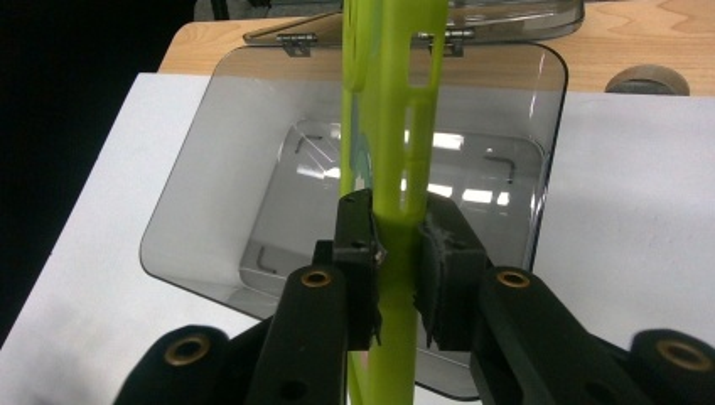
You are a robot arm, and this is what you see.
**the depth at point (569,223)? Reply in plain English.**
About 23.7 centimetres from the camera.

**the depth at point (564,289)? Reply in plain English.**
About 22.7 centimetres from the camera.

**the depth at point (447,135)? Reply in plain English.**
About 28.8 centimetres from the camera.

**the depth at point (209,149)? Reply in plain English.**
About 27.4 centimetres from the camera.

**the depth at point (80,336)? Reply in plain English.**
About 37.3 centimetres from the camera.

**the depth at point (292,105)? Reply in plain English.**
About 34.6 centimetres from the camera.

